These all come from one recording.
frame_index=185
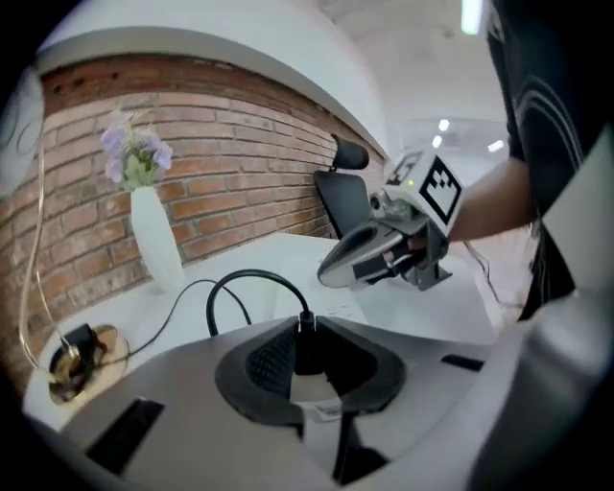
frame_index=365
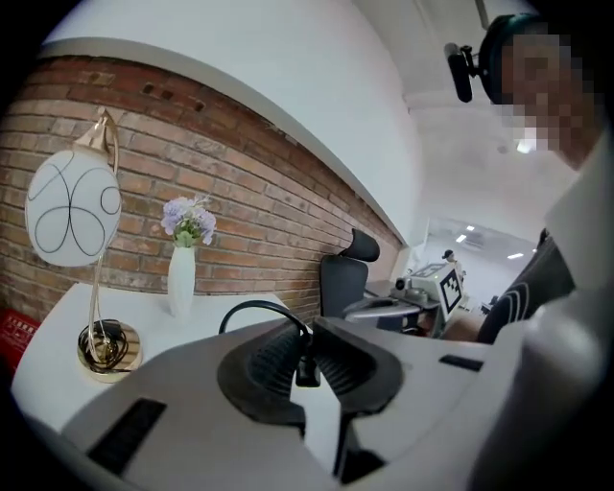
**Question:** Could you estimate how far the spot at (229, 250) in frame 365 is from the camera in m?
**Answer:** 0.505 m

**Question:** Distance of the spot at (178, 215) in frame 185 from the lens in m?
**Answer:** 0.316 m

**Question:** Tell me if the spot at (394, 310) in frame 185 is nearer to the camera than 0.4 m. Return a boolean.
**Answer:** True

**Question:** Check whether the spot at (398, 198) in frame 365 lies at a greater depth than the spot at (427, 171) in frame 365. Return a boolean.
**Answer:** False

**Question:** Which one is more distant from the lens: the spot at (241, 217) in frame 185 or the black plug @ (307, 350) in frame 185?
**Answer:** The spot at (241, 217) in frame 185

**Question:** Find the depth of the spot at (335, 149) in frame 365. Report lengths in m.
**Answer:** 0.533 m

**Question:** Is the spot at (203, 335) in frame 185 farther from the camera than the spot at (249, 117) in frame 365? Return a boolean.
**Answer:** False

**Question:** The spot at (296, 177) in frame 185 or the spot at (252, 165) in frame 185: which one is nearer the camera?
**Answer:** The spot at (252, 165) in frame 185

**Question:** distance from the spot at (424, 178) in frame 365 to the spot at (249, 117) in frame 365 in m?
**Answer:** 3.091 m

